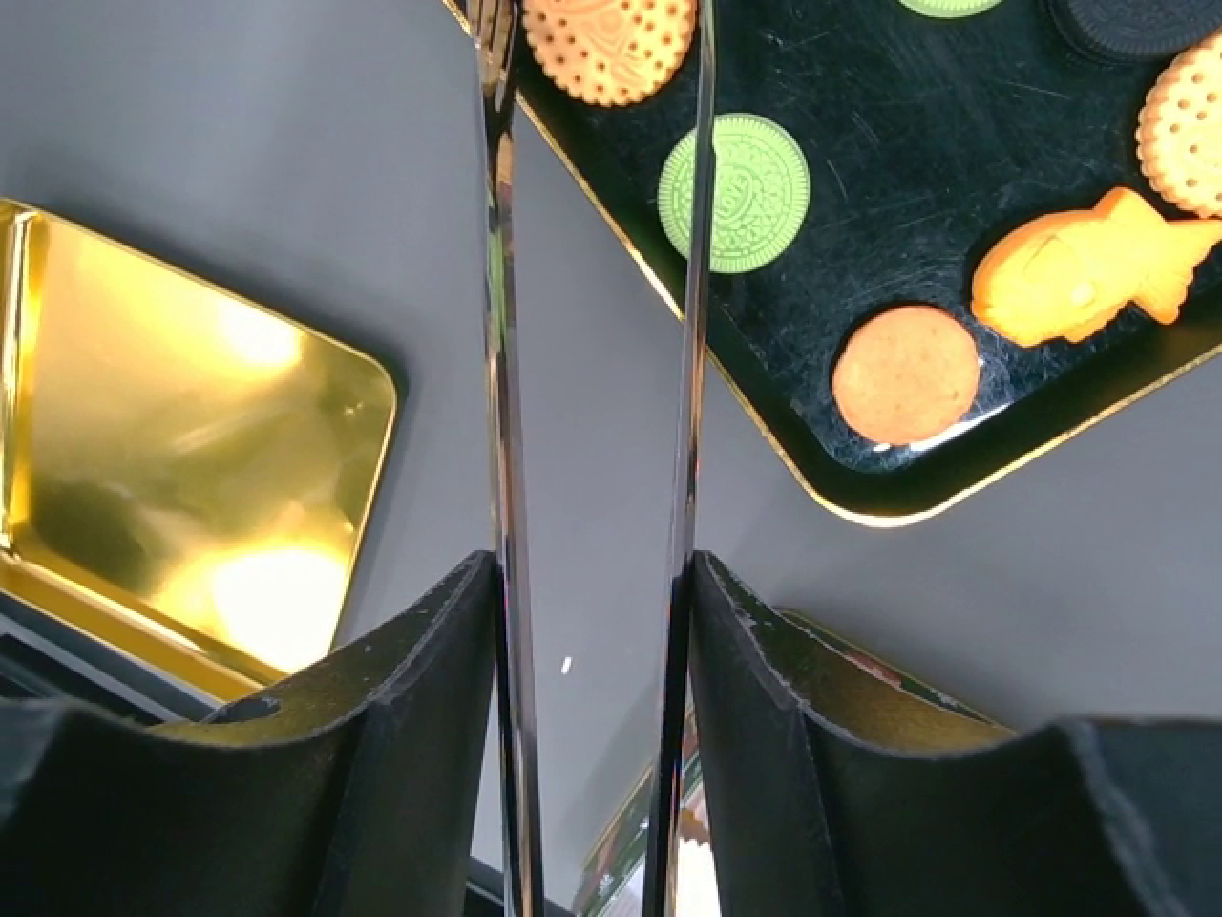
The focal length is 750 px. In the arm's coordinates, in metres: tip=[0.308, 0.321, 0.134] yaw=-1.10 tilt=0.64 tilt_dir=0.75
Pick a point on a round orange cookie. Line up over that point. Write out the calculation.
Round orange cookie: pixel (608, 52)
Going straight down, the gripper lands at: (663, 436)
Gap right in the picture ≈ -0.016 m
Gap up in the picture ≈ 0.116 m
Picture right, in the arm's axes = (cos(yaw), sin(yaw)) = (cos(-1.10), sin(-1.10)) = (0.454, -0.891)
Picture up, in the arm's axes = (-sin(yaw), cos(yaw)) = (0.891, 0.454)
Move = gap right × picture right + gap up × picture up = -0.016 × (0.454, -0.891) + 0.116 × (0.891, 0.454) = (0.096, 0.067) m
New position = tip + move = (0.308, 0.321) + (0.096, 0.067) = (0.404, 0.388) m
Distance to move = √(0.096² + 0.067²) = 0.117 m
Lined up to begin with (within 0.02 m)? 0.117 ≥ 0.02, so no
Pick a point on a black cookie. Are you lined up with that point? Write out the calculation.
Black cookie: pixel (1096, 37)
Going straight down, the gripper lands at: (663, 436)
Gap right in the picture ≈ 0.111 m
Gap up in the picture ≈ 0.115 m
Picture right, in the arm's axes = (cos(yaw), sin(yaw)) = (cos(-1.10), sin(-1.10)) = (0.454, -0.891)
Picture up, in the arm's axes = (-sin(yaw), cos(yaw)) = (0.891, 0.454)
Move = gap right × picture right + gap up × picture up = 0.111 × (0.454, -0.891) + 0.115 × (0.891, 0.454) = (0.153, -0.047) m
New position = tip + move = (0.308, 0.321) + (0.153, -0.047) = (0.461, 0.274) m
Distance to move = √(0.153² + (-0.047)²) = 0.160 m
Lined up (within 0.02 m)? 0.160 ≥ 0.02, so no
